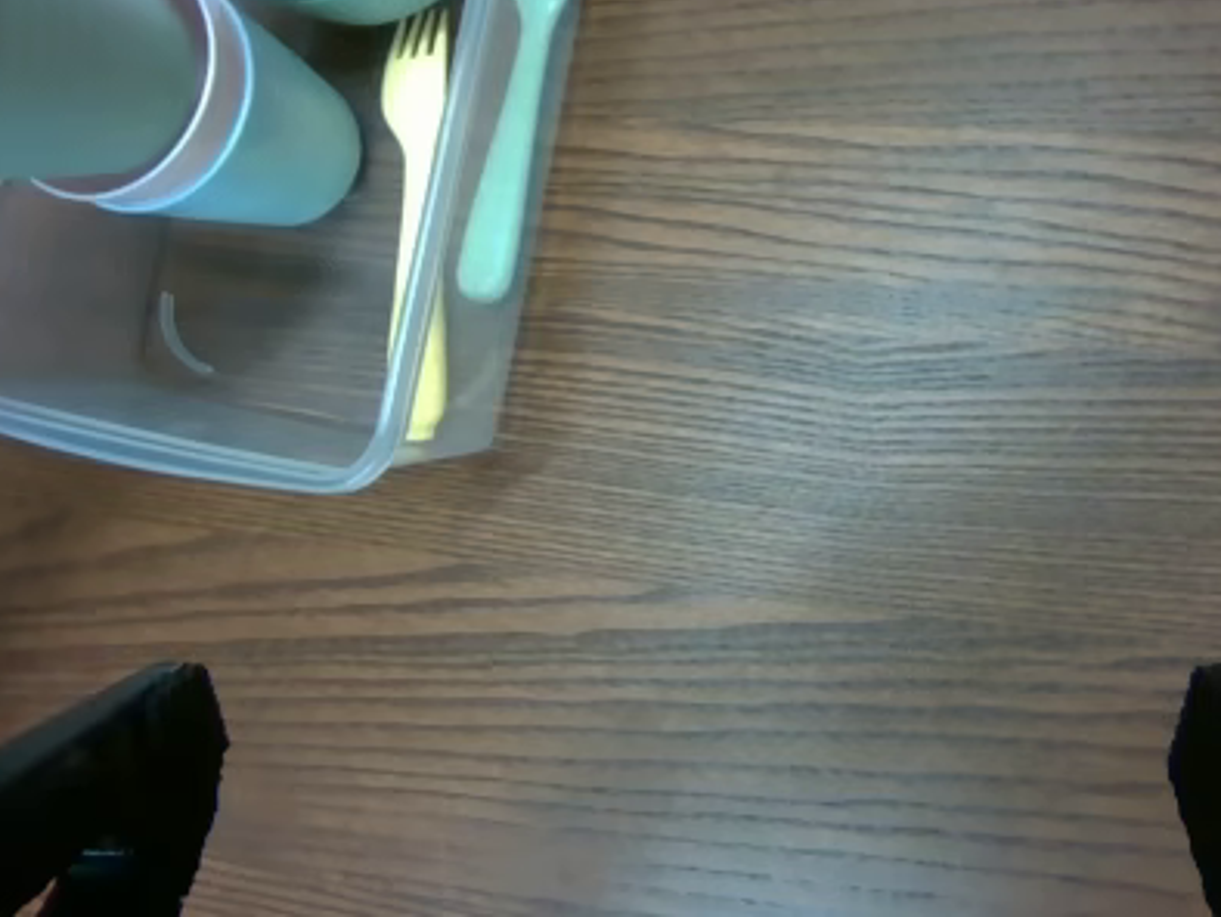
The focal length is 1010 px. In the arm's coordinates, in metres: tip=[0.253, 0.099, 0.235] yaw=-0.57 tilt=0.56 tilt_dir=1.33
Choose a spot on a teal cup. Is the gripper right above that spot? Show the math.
Teal cup: pixel (48, 97)
Going straight down, the gripper lands at: (831, 530)
Offset right in the picture ≈ -0.168 m
Offset up in the picture ≈ 0.105 m
Picture right, in the arm's axes = (cos(yaw), sin(yaw)) = (cos(-0.57), sin(-0.57)) = (0.842, -0.540)
Picture up, in the arm's axes = (-sin(yaw), cos(yaw)) = (0.540, 0.842)
Move = offset right × picture right + offset up × picture up = -0.168 × (0.842, -0.540) + 0.105 × (0.540, 0.842) = (-0.085, 0.179) m
New position = tip + move = (0.253, 0.099) + (-0.085, 0.179) = (0.168, 0.278) m
Length of the move = √((-0.085)² + 0.179²) = 0.198 m
Lined up (within 0.02 m)? 0.198 ≥ 0.02, so no
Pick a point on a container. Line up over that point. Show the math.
Container: pixel (165, 345)
Going straight down, the gripper lands at: (831, 530)
Offset right in the picture ≈ -0.262 m
Offset up in the picture ≈ 0.065 m
Picture right, in the arm's axes = (cos(yaw), sin(yaw)) = (cos(-0.57), sin(-0.57)) = (0.842, -0.540)
Picture up, in the arm's axes = (-sin(yaw), cos(yaw)) = (0.540, 0.842)
Move = offset right × picture right + offset up × picture up = -0.262 × (0.842, -0.540) + 0.065 × (0.540, 0.842) = (-0.186, 0.196) m
New position = tip + move = (0.253, 0.099) + (-0.186, 0.196) = (0.067, 0.295) m
Length of the move = √((-0.186)² + 0.196²) = 0.270 m
Lined up already (within 0.02 m)? 0.270 ≥ 0.02, so no
